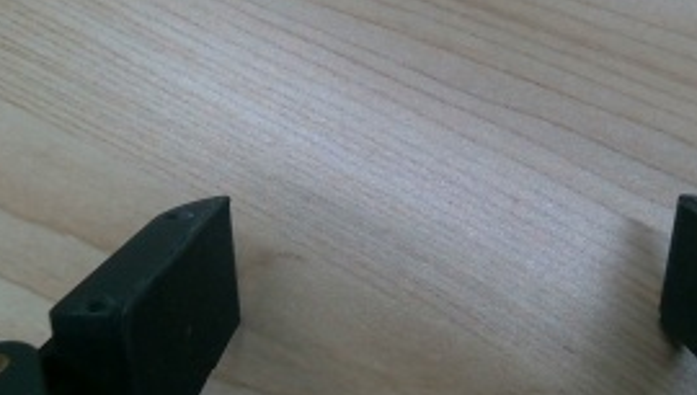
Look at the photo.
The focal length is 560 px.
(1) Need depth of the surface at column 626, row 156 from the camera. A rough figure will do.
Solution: I'd estimate 10 centimeters.
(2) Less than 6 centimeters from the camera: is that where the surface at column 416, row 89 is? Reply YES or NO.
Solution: NO
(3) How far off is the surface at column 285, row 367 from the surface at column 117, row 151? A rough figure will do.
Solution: Around 6 centimeters.
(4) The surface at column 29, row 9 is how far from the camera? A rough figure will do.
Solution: 13 centimeters or so.
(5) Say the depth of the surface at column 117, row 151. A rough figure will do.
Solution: I'd say 12 centimeters.
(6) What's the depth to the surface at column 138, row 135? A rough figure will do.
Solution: 12 centimeters.
